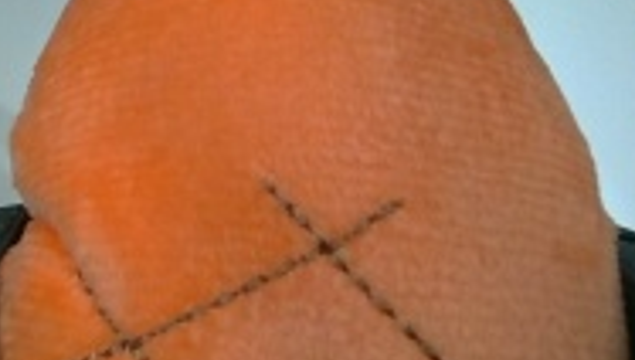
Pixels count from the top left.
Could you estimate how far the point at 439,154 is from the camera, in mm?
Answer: 64 millimeters.
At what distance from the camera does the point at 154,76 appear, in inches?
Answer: 2.5 inches.
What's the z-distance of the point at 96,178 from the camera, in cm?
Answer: 6.3 centimeters.
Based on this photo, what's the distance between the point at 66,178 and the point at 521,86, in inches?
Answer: 1.7 inches.
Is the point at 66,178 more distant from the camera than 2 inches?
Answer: Yes.
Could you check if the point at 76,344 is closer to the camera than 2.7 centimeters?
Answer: No.
